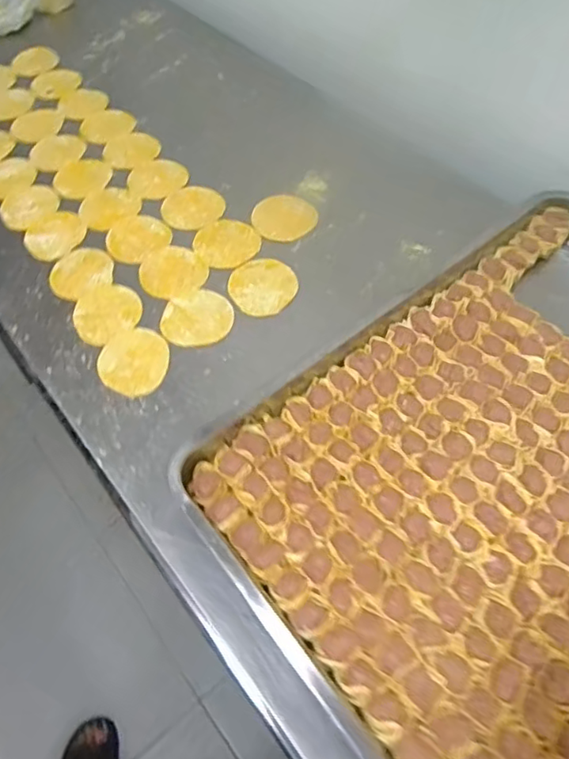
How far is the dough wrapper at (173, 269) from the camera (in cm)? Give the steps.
Edge pixels: (138, 271), (209, 271)
True size ~ 9.0 cm
Size in pixels = 209 - 138 = 71 px
Focal length ~ 600 px
Distance = focal length * true size / size in pixels = 600 * 9.0 / 71 = 76.1 cm
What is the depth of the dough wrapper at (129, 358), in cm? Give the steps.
Edge pixels: (96, 362), (170, 361)
True size ~ 8.4 cm
Size in pixels = sqrt((170 - 96)**2 + (362 - 361)**2) = 74 px
Distance = focal length * true size / size in pixels = 600 * 8.4 / 74 = 68.1 cm
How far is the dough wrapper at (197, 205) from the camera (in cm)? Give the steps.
Edge pixels: (160, 208), (225, 208)
True size ~ 8.9 cm
Size in pixels = 225 - 160 = 65 px
Distance = focal length * true size / size in pixels = 600 * 8.9 / 65 = 82.2 cm
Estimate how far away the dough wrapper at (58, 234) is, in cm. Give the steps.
Edge pixels: (29, 253), (80, 218)
True size ~ 8.4 cm
Size in pixels = sqrt((80 - 29)**2 + (253 - 218)**2) = 62 px
Distance = focal length * true size / size in pixels = 600 * 8.4 / 62 = 81.3 cm
